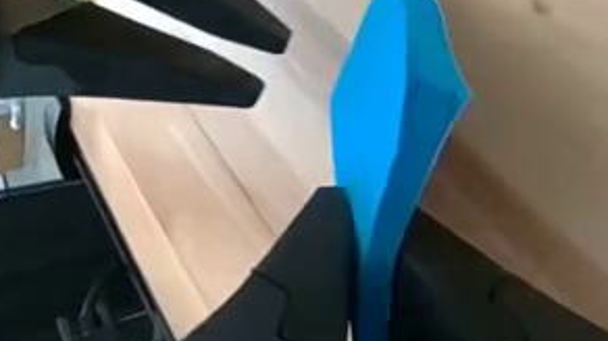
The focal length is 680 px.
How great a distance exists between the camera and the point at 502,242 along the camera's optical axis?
0.133 m

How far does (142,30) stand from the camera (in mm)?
155

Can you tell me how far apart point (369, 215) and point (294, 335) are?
29 mm

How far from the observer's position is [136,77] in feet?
0.476

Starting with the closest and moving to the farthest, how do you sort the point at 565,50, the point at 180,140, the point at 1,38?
the point at 565,50 → the point at 1,38 → the point at 180,140

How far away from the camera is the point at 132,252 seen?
333 mm

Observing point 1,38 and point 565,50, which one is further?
point 1,38

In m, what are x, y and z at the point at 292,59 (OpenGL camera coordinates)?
(-0.003, 0.030, -0.182)

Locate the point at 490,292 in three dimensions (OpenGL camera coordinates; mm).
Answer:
(19, -12, -71)

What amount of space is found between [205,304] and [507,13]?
183 millimetres

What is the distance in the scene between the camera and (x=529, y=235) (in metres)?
0.127

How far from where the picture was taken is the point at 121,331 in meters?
0.313

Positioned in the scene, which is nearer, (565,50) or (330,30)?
(565,50)

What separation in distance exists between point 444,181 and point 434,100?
0.061 m

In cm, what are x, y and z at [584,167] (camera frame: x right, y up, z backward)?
(4.7, 0.1, -11.4)

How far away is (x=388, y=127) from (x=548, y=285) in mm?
56

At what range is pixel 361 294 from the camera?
0.087m

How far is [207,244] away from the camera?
25.4cm

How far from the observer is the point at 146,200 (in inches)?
11.90

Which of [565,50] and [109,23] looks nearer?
[565,50]

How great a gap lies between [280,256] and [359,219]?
0.055ft

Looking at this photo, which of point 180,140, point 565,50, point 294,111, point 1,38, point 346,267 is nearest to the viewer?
point 346,267
